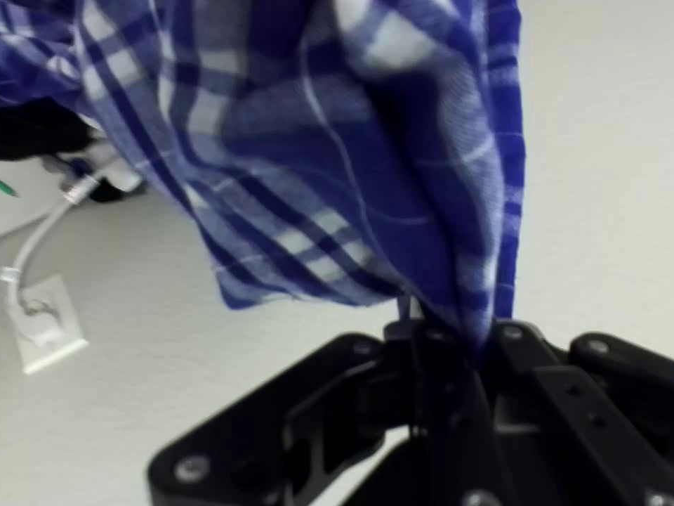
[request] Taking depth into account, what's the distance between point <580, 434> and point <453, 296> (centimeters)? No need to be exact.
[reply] 5 centimeters
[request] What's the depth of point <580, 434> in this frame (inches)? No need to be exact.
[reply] 3 inches
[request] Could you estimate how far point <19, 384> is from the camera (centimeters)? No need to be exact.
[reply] 56 centimeters
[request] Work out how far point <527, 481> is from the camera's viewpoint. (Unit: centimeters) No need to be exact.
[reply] 8 centimeters
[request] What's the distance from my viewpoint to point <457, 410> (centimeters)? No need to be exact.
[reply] 9 centimeters
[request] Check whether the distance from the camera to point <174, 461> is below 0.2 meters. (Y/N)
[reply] Y
